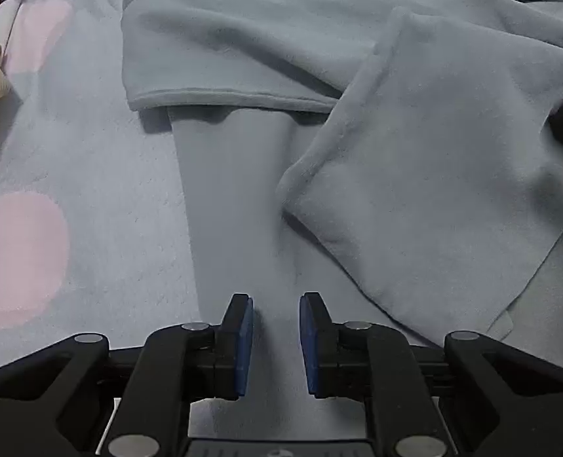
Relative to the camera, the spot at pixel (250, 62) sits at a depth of 208 mm.
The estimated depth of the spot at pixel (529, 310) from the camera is 171 mm.
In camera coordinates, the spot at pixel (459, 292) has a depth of 177 mm.
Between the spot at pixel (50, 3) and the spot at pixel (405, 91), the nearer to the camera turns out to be the spot at pixel (405, 91).
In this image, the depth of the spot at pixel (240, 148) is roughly 206 mm.
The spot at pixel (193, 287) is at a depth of 195 mm.
